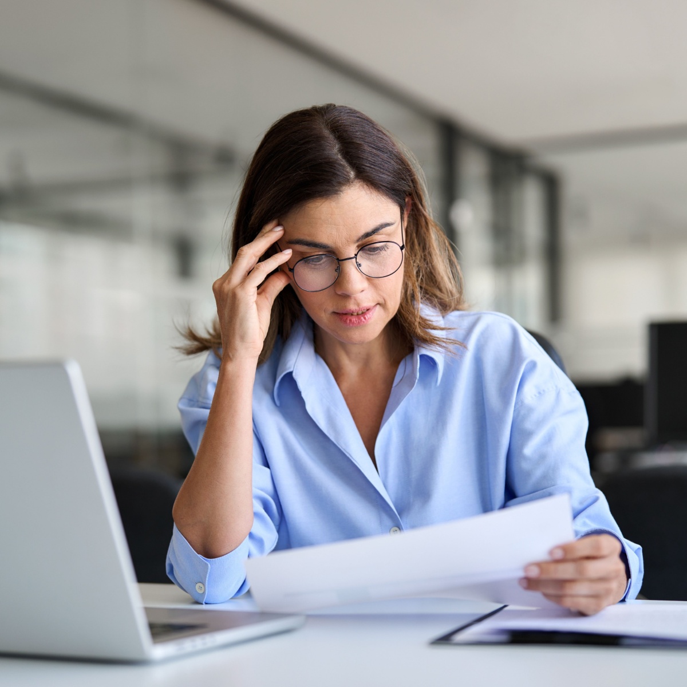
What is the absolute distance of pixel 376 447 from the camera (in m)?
1.32

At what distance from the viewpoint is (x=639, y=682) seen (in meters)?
0.68

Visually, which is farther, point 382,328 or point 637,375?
point 637,375

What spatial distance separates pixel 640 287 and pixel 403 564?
667cm

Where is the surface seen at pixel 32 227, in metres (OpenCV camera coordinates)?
(-1.13, -0.42, 3.12)

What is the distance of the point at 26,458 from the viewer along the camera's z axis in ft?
2.37

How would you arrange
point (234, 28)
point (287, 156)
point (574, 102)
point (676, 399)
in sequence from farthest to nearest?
point (574, 102), point (234, 28), point (676, 399), point (287, 156)

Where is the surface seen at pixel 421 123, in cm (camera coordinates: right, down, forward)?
(59, -166, 647)

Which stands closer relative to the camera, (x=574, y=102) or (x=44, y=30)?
(x=44, y=30)

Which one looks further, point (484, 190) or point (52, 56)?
point (484, 190)

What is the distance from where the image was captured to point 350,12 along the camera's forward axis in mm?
4574

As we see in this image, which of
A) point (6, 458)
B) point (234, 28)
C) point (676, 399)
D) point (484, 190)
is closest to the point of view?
point (6, 458)

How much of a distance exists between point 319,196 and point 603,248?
6355 mm

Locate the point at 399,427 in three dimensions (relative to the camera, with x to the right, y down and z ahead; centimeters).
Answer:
(9, 13, 135)

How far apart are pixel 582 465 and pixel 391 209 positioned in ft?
1.59

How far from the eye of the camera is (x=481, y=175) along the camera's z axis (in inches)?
287

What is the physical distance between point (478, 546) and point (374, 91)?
5.21 metres

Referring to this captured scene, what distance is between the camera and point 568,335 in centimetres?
737

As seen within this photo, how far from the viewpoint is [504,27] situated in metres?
4.83

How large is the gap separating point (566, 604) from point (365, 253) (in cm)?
61

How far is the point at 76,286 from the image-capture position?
3.30m

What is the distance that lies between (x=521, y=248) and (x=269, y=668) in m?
6.97

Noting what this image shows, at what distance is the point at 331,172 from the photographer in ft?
4.25
